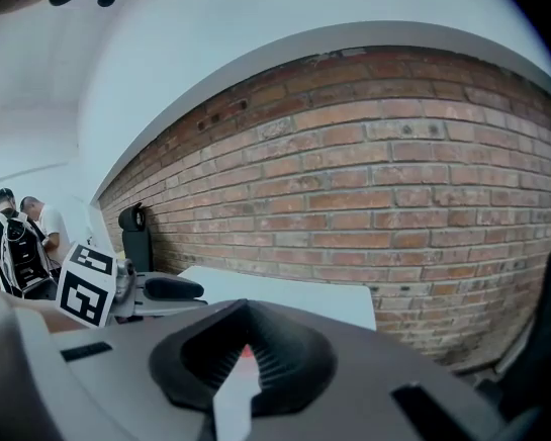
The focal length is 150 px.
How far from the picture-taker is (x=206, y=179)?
0.548 metres

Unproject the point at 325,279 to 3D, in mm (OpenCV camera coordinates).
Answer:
(169, 196, 488)

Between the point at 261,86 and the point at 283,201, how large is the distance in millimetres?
369

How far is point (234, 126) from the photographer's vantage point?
45.4 cm

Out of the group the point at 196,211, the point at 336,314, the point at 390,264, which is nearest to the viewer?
the point at 336,314

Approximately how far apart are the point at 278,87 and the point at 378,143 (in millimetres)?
316

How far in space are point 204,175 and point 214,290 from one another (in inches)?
17.73

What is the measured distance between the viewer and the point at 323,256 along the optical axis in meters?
0.472

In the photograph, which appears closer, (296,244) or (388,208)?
(388,208)

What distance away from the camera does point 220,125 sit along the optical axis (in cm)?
46.6

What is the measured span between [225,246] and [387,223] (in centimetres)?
56.9

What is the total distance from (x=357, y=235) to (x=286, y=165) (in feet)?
0.936

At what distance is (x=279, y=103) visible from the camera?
1.283 ft

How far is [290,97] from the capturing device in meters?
0.377

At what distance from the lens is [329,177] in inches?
16.11

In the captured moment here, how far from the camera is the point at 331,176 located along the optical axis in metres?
0.407

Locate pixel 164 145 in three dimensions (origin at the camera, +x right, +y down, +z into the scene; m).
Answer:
(-0.519, -0.372, 0.579)

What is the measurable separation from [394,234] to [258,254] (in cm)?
44.4

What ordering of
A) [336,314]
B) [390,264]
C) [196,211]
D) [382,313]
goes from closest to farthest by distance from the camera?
[336,314]
[390,264]
[382,313]
[196,211]

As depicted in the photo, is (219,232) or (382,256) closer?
(382,256)

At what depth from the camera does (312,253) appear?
481 mm

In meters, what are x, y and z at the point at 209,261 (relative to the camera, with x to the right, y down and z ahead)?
(-0.310, 0.195, 0.667)
